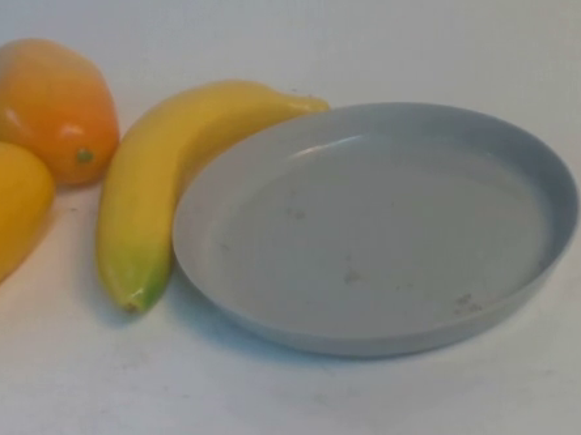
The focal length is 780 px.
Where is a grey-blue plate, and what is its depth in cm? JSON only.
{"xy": [387, 340], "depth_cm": 29.9}
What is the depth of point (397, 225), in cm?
37.2
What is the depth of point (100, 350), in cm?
31.8
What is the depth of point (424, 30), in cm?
55.0
